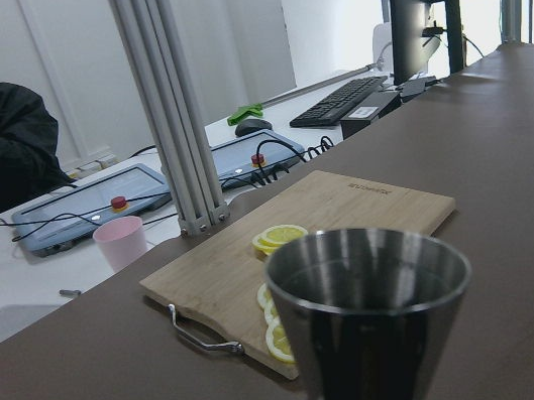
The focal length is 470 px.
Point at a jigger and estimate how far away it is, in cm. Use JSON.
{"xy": [366, 298], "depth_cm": 13.1}
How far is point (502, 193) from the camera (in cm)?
64.2
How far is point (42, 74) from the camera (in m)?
2.250
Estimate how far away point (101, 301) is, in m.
0.543
